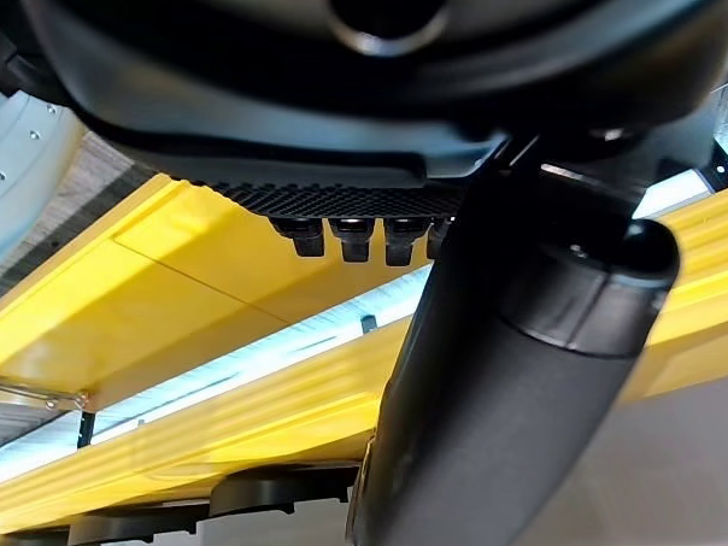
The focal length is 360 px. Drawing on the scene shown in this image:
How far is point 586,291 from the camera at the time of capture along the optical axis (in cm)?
4.9

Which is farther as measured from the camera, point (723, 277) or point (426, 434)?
point (723, 277)

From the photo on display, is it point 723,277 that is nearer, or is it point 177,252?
point 723,277

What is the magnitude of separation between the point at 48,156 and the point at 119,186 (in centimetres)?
51.9

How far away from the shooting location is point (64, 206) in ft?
2.435

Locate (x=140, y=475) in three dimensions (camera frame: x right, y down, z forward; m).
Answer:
(-0.221, 0.201, 0.362)

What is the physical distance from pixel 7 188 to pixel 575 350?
0.351 metres

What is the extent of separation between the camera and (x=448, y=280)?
0.063 m

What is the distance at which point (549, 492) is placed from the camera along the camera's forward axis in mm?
67

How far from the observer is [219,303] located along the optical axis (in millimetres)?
765

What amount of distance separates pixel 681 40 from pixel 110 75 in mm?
64

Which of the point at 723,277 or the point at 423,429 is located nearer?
the point at 423,429

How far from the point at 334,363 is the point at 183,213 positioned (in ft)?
1.329

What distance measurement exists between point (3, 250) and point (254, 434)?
23.1 centimetres

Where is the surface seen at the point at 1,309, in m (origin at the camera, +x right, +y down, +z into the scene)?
(-0.665, 0.067, 0.690)

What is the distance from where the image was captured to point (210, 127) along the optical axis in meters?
0.051

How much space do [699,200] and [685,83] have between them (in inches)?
8.69

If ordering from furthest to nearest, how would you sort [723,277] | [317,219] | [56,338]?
[56,338] → [723,277] → [317,219]

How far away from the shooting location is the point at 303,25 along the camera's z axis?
0.132 ft

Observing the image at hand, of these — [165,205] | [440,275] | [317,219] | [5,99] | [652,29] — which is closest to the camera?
[652,29]

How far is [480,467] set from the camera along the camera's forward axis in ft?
0.225

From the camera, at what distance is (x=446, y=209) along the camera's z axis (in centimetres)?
7.7

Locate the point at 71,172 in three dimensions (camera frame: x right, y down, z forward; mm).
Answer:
(-528, -180, 690)
